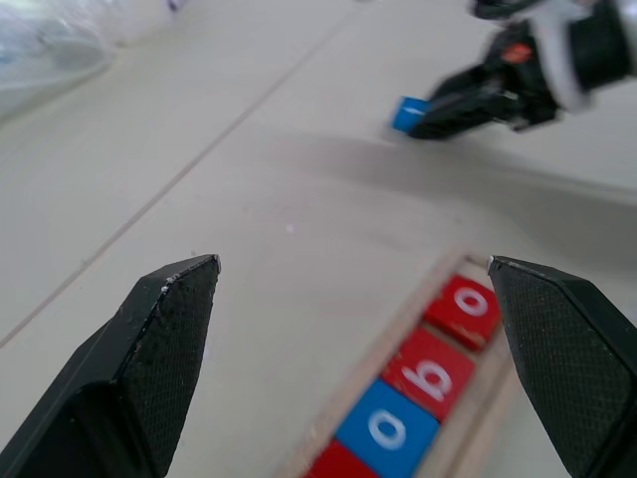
> Measure how far pixel (367, 138) and the red tile at pixel (344, 464) are from each other. Answer in centimeters.
Around 22.7 cm.
> From the camera's viewpoint, is pixel (422, 147) closer in than the red tile at pixel (344, 464)?
No.
> Which object lies further away from the lens, pixel (162, 292) or pixel (367, 138)?
Pixel (367, 138).
> What's the range from the camera to pixel (275, 117), in centimeters?
Around 33.1 cm.
> the camera and pixel (556, 394) less than 11 cm apart?
Yes.
> Guess how far pixel (267, 125) is from the lens. Answer in centimeters.
Around 32.2 cm.
> Report the depth value at pixel (141, 32). Answer in centimeters.
Around 41.6 cm.
